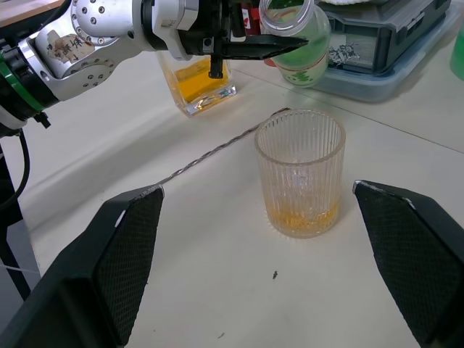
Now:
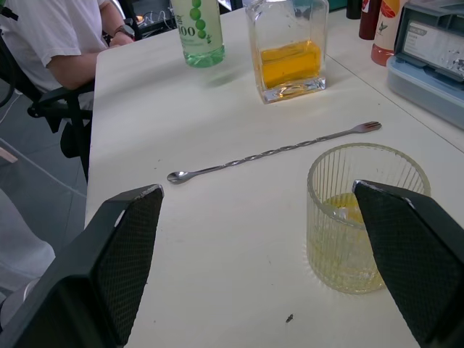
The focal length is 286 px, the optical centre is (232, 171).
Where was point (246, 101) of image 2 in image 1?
[172, 120]
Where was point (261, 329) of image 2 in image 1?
[255, 293]
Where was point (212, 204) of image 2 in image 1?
[171, 211]
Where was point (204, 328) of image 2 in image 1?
[204, 314]
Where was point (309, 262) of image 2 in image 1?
[274, 226]
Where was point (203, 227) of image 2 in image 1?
[171, 232]
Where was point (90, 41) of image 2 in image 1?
out of view
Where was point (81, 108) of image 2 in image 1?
out of view
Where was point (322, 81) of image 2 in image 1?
[233, 88]
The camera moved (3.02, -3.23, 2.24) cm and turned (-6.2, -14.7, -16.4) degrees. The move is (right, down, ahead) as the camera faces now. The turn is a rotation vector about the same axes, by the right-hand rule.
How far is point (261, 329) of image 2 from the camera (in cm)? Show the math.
In image 1: (255, 293)
Lens distortion: small
Without the rotation = (255, 293) rotated by (6.2, 14.7, 16.4) degrees = (297, 274)
Parallax in y = 274 - 329 = -55 px
Pixels from centre = 274 - 171 = 103 px
Depth = (focal length × move down - pixels from centre × move ahead) / parallax = (286 × (-3.23) - 103 × 2.24) / (-55) = (-923.78 - 230.72) / (-55) = -1154.5 / (-55) = 21.0 cm
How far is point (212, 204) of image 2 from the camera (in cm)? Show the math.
In image 1: (171, 211)
Lens distortion: small
Without the rotation = (171, 211) rotated by (6.2, 14.7, 16.4) degrees = (240, 172)
Parallax in y = 172 - 204 = -32 px
Pixels from centre = 172 - 171 = 1 px
Depth = (focal length × move down - pixels from centre × move ahead) / parallax = (286 × (-3.23) - 1 × 2.24) / (-32) = (-923.78 - 2.24) / (-32) = -926.02 / (-32) = 28.9 cm
